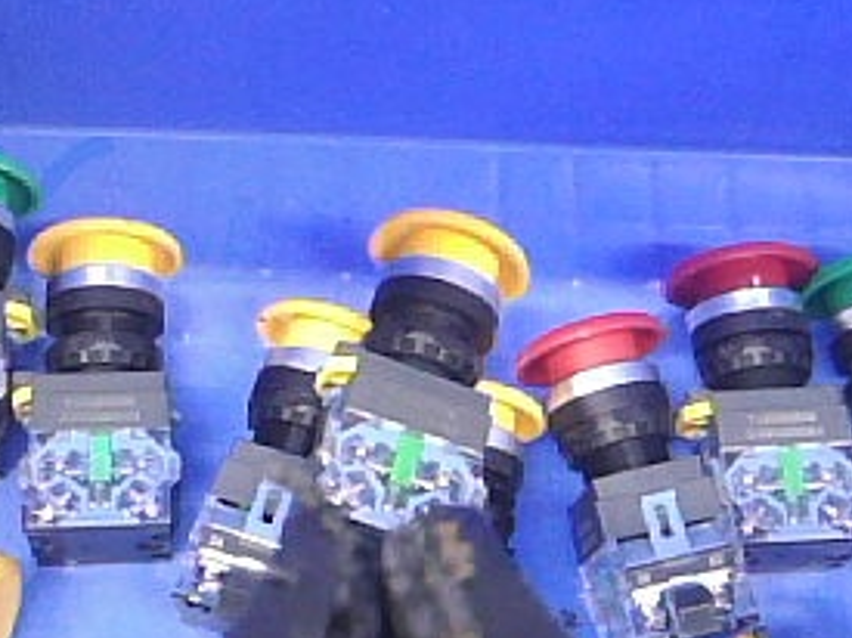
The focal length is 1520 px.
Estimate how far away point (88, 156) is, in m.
0.418
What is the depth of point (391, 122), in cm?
41.9
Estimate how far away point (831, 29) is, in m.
0.385
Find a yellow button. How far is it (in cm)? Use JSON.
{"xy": [97, 240], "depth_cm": 37.0}
